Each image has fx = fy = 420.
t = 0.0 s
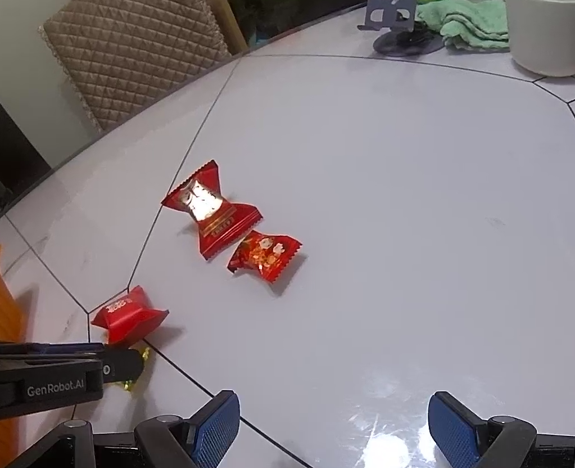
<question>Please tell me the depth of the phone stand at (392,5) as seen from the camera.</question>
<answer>39.1cm</answer>
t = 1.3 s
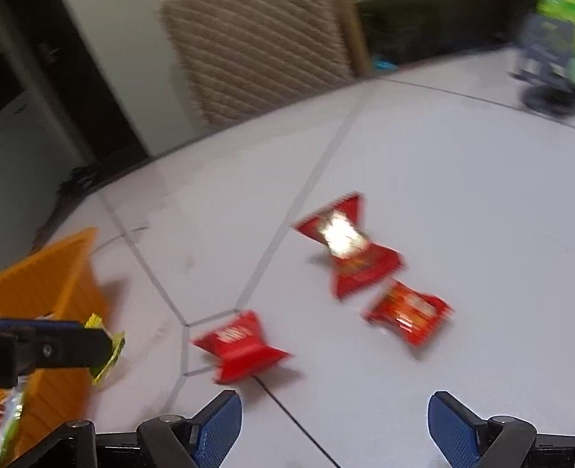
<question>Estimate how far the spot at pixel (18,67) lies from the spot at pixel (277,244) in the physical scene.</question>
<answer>312.4cm</answer>
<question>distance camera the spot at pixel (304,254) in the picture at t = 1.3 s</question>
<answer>32.4cm</answer>
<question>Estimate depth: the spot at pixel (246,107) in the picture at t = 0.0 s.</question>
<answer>44.9cm</answer>
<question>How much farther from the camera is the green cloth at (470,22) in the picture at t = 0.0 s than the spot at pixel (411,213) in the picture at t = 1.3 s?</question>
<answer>5.6cm</answer>
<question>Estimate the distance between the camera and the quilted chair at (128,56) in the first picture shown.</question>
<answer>101.2cm</answer>
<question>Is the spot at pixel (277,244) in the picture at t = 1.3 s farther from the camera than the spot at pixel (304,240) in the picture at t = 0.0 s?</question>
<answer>yes</answer>
